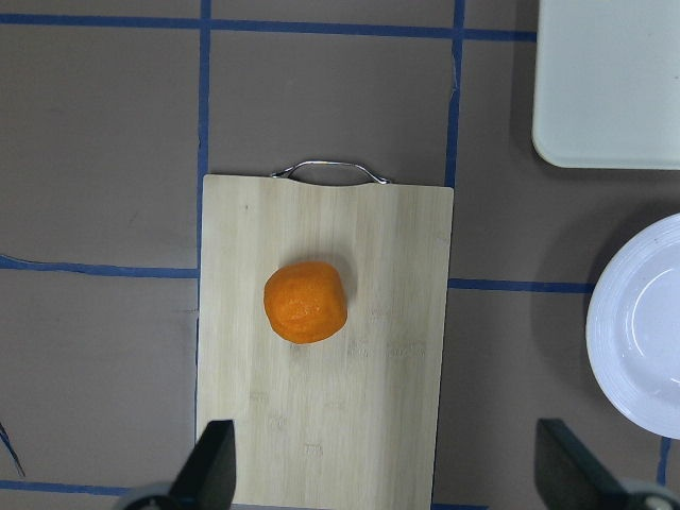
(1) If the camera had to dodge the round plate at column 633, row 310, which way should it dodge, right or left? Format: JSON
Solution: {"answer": "left"}
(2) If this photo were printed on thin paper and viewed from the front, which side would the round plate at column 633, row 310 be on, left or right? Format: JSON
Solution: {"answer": "right"}
